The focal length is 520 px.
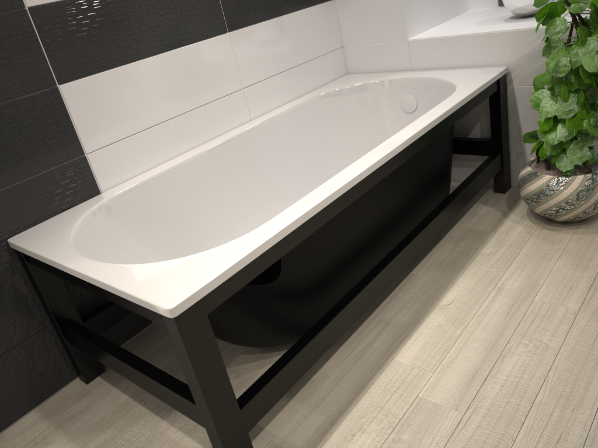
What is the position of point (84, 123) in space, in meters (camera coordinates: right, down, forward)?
(-0.84, -0.33, 2.04)

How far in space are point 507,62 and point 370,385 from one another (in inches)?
70.4

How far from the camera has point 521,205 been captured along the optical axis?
2689 millimetres

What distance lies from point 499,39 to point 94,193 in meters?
2.06

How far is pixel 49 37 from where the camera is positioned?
1.90 metres

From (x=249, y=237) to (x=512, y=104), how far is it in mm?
1867

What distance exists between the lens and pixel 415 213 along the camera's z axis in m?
2.33

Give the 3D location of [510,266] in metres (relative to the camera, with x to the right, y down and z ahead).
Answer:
(0.91, 0.26, 2.23)

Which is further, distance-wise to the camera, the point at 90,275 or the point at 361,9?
the point at 361,9

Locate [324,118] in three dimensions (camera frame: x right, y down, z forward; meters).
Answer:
(0.15, -0.51, 2.97)

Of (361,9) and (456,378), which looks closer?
(456,378)

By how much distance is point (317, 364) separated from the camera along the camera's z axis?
6.34 feet

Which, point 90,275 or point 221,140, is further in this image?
point 221,140

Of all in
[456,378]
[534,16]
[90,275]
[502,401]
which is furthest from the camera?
[534,16]

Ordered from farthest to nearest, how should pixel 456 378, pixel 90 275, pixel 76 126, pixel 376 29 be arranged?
pixel 376 29
pixel 76 126
pixel 456 378
pixel 90 275

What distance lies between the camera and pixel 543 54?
218 centimetres

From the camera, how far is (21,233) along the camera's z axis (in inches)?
74.8

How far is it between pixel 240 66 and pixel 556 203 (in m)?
1.63

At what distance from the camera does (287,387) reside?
162 centimetres

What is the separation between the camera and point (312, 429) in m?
1.66

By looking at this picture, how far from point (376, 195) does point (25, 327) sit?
1.43 metres

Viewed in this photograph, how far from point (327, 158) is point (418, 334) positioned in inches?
52.3

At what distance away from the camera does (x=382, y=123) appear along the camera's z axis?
303 centimetres
